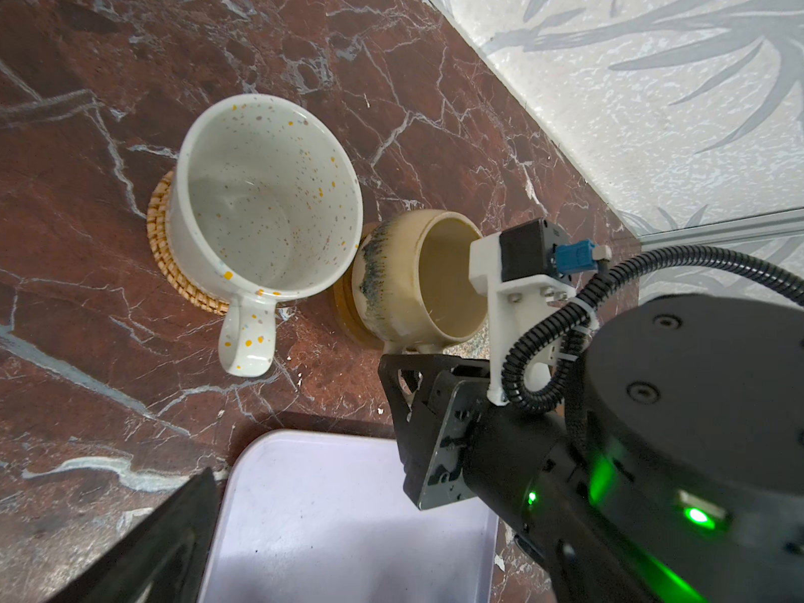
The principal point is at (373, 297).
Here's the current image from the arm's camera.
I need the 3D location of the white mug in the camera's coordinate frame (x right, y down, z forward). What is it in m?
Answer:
(-0.077, -0.067, 0.240)
